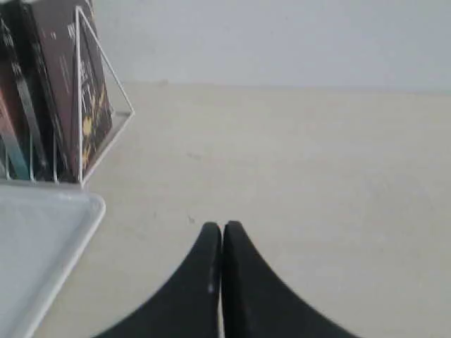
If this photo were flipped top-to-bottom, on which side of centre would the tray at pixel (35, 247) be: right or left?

left

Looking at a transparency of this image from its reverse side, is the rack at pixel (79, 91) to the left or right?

right

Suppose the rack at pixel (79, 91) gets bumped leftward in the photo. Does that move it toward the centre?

no

